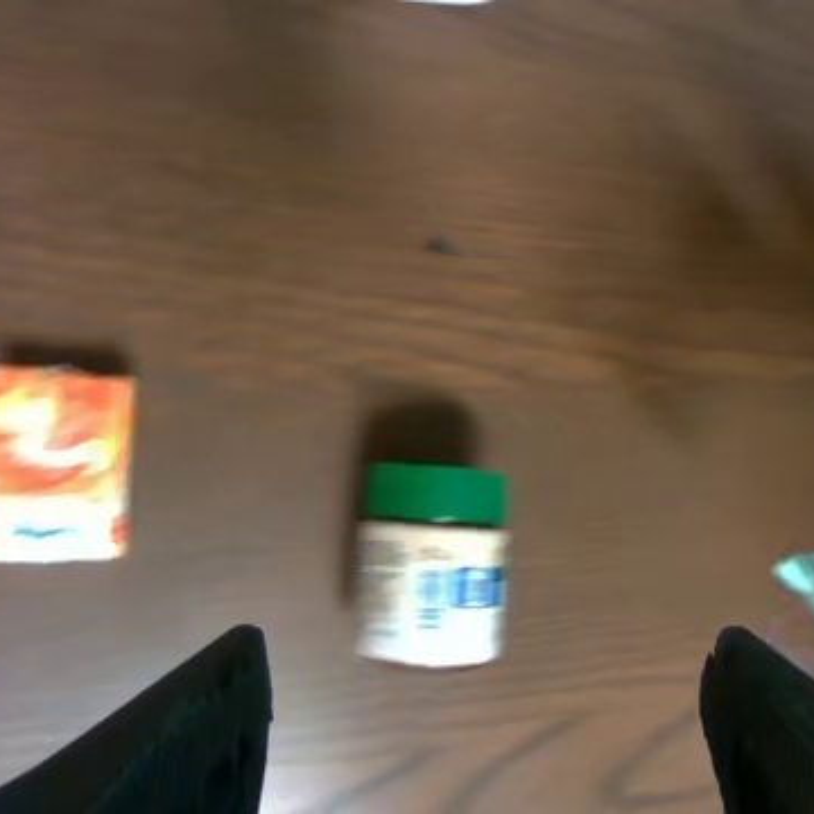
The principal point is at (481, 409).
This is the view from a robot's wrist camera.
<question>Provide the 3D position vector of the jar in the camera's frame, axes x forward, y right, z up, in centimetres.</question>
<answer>(30.3, -2.1, -6.6)</answer>
